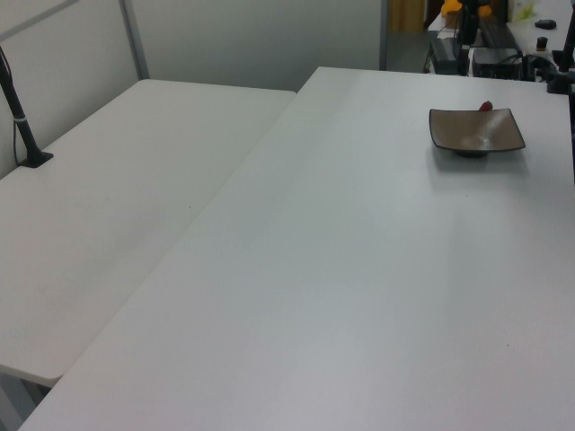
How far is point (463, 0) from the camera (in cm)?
120.8
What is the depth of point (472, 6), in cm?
120.4
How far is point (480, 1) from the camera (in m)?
1.20
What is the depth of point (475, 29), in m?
1.20
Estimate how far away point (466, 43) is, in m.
1.22
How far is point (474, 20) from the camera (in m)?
1.19
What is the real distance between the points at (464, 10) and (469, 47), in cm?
8.7
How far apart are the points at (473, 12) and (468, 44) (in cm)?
6.9
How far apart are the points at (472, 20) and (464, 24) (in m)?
0.04
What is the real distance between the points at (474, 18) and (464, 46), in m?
0.07
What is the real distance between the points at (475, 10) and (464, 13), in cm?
3.3
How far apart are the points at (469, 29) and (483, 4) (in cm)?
6.3
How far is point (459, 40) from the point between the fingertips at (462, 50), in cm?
4.4
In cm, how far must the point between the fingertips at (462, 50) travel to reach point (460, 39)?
4.5
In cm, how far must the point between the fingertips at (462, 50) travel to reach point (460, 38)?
4.6
